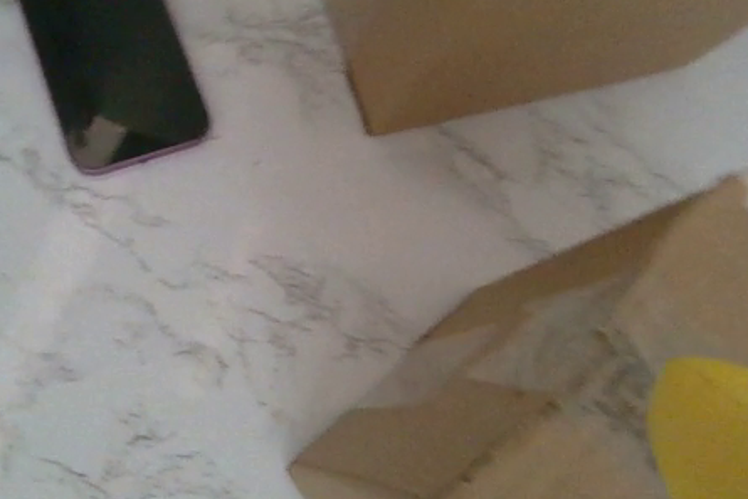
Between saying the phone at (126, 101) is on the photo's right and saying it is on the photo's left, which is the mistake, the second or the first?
The first.

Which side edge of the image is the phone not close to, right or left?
Right.

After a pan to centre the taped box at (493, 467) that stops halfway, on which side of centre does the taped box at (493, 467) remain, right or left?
Right.

